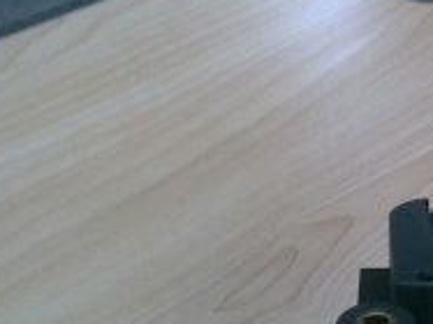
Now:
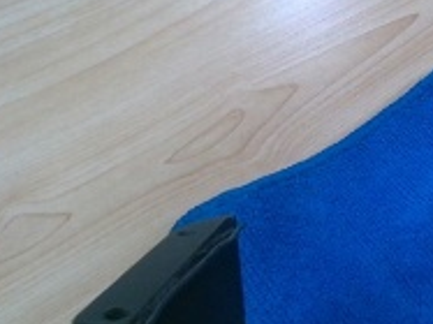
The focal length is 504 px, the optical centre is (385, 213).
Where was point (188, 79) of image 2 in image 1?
[239, 209]
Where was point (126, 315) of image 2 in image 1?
on the gripper
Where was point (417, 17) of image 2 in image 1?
out of view
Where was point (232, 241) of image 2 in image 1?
on the gripper
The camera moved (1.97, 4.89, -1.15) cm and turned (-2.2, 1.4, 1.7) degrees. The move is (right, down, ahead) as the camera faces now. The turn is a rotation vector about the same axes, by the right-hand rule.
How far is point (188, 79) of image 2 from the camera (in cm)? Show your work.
Same point in image 1: (239, 209)
Lens distortion: small
Corrected for the turn = (239, 209) rotated by (2.2, -1.4, -1.7) degrees = (225, 194)
Parallax in y = 194 − 79 = 115 px
Pixels from centre = 194 − 213 = -19 px
Depth = (focal length × move down − pixels from centre × move ahead) / parallax = (504 × 4.89 − (-19) × (-1.15)) / 115 = (2464.56 − 21.85) / 115 = 2442.71 / 115 = 21.2 cm
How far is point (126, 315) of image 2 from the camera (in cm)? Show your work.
Same point in image 1: it moves with the camera, so can't triangulate
Depth ≈ 6.5 cm
